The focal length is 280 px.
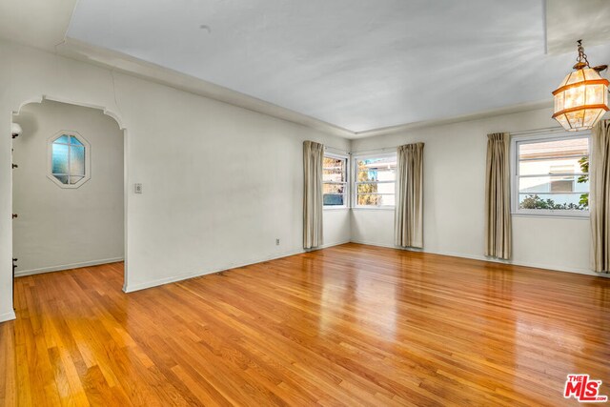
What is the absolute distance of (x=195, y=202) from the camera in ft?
13.6

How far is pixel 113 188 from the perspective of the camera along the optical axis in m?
5.01

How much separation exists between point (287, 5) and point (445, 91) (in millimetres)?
2845

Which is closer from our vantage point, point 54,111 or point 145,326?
point 145,326

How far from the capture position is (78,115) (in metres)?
4.63

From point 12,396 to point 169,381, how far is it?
868 mm

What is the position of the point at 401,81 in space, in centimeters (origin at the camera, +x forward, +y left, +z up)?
(369, -129, 162)

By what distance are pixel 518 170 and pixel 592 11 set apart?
3.28 m

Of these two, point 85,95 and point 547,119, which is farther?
point 547,119

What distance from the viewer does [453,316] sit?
278cm

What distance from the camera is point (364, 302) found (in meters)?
3.15

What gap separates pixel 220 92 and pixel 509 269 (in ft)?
17.8

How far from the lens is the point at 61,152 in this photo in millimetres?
4477

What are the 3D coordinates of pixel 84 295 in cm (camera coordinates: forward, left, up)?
(334, 266, -111)

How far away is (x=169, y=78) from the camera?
3.56 metres

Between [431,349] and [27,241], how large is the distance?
5.56 metres

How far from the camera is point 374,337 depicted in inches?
93.1

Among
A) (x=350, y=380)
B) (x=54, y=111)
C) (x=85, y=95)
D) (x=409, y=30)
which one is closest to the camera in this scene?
(x=350, y=380)

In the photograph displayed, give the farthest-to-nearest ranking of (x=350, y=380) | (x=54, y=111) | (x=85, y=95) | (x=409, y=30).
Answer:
(x=54, y=111) → (x=85, y=95) → (x=409, y=30) → (x=350, y=380)

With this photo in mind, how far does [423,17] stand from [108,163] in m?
5.30

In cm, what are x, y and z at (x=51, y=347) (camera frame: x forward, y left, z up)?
(219, 200, -114)

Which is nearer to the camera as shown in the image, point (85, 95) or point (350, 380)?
point (350, 380)

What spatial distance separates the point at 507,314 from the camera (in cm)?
286
